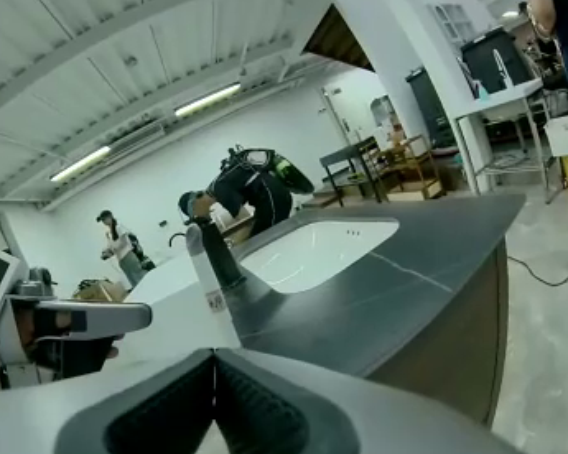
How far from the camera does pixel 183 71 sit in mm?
2952

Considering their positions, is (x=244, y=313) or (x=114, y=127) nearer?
(x=244, y=313)

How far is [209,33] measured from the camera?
8.099 feet

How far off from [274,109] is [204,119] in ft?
4.13

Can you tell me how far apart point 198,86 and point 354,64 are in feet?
9.30

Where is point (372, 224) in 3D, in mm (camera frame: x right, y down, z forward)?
(216, -6, 612)

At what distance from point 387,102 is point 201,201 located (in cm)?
358.7

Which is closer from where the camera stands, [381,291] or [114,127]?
[381,291]

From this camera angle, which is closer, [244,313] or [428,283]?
[428,283]

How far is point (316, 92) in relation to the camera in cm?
446.9

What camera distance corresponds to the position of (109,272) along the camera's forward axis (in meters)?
3.63

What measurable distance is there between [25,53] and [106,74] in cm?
101.4

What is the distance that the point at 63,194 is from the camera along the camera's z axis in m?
3.15

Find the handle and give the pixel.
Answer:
(206, 262)

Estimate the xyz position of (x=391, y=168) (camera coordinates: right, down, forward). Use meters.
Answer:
(1.332, -0.703, 3.042)

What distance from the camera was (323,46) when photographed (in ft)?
12.44

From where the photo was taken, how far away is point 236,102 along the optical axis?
401.0 cm

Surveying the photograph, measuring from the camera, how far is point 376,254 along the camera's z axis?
1.374 feet
